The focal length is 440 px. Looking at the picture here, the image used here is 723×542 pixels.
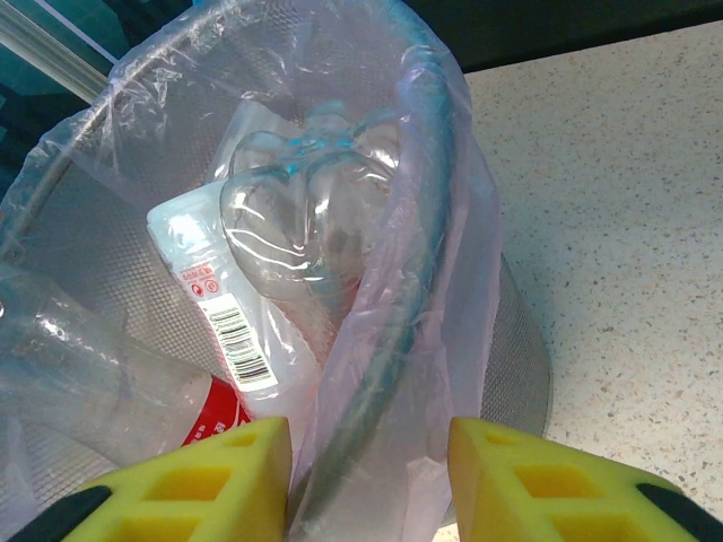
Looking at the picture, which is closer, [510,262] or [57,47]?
[510,262]

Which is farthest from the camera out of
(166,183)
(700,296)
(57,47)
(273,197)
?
(57,47)

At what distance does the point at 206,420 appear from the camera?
22.7 centimetres

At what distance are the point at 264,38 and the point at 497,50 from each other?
34.7 cm

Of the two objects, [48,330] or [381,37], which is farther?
[48,330]

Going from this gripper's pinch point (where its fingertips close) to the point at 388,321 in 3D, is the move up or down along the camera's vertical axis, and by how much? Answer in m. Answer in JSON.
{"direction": "up", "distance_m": 0.025}

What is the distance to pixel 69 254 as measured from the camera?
23.9 centimetres

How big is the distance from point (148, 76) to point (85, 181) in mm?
67

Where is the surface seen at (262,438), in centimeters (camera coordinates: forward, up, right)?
(7.8, -2.9, -1.8)

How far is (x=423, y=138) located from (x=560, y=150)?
349mm

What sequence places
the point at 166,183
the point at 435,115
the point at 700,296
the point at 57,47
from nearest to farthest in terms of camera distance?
the point at 435,115, the point at 166,183, the point at 700,296, the point at 57,47

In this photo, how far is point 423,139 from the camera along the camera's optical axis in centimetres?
10.5

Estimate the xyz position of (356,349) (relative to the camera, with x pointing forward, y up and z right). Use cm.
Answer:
(9.2, -1.5, -0.1)

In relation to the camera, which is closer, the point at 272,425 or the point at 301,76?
the point at 272,425

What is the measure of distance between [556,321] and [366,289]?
29.3 centimetres

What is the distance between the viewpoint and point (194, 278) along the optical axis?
0.18 m

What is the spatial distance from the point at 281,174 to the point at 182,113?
0.330ft

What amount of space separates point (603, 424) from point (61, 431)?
0.33 metres

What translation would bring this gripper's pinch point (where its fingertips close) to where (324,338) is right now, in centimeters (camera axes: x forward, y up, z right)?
(9.2, 0.8, -1.7)

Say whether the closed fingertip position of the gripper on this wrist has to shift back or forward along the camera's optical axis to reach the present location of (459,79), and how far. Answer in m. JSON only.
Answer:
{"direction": "forward", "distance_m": 0.027}

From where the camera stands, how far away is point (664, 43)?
1.275 ft

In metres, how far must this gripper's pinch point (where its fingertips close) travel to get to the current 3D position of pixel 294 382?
0.10

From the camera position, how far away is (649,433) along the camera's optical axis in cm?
28.8

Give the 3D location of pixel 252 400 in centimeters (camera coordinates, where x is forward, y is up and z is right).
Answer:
(18.7, -5.3, -4.7)

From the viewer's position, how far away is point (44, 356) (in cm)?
22.0

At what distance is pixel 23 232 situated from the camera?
8.89 inches

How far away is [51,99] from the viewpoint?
0.69 m
